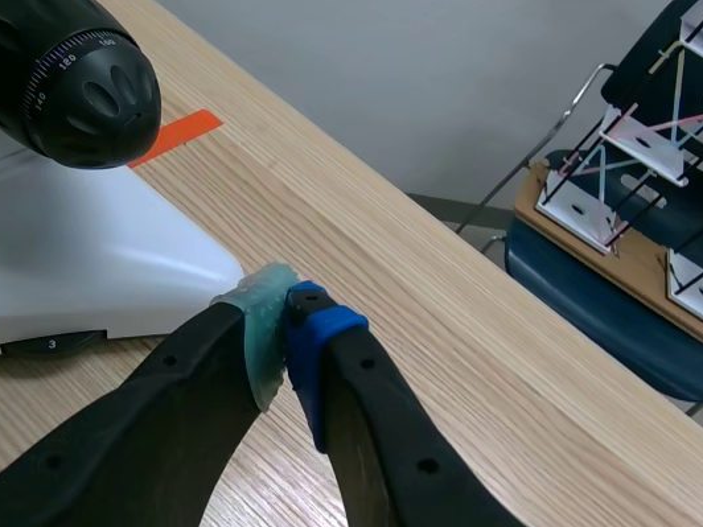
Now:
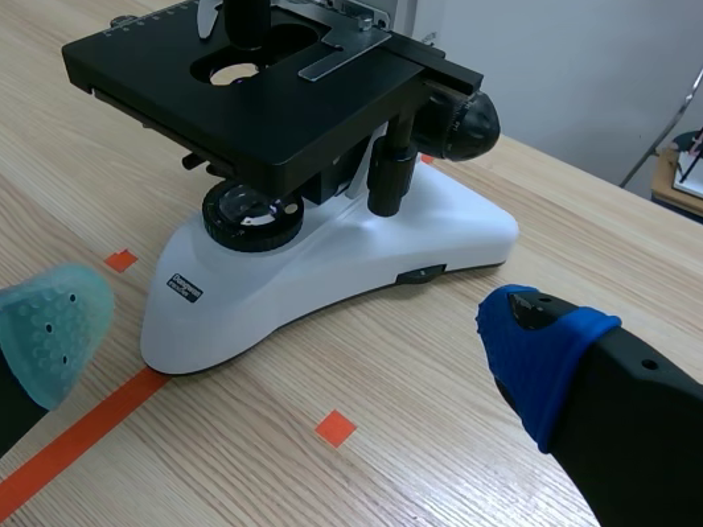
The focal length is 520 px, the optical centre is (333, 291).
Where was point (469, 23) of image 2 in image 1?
out of view
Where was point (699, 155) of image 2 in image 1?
[567, 177]
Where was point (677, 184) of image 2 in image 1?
[539, 205]
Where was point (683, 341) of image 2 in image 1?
hidden
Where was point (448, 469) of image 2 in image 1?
out of view
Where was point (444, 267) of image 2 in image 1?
[104, 334]
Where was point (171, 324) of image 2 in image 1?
out of view
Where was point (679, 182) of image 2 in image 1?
[542, 204]
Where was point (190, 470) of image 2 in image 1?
out of view
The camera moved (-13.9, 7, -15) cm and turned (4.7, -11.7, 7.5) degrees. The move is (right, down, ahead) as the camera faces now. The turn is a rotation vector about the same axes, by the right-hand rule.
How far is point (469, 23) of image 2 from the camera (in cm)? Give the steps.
Match in image 1: out of view, so can't triangulate
Depth ≈ 127.8 cm
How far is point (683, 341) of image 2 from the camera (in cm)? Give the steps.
Match in image 1: hidden, so can't triangulate
Depth ≈ 40.3 cm
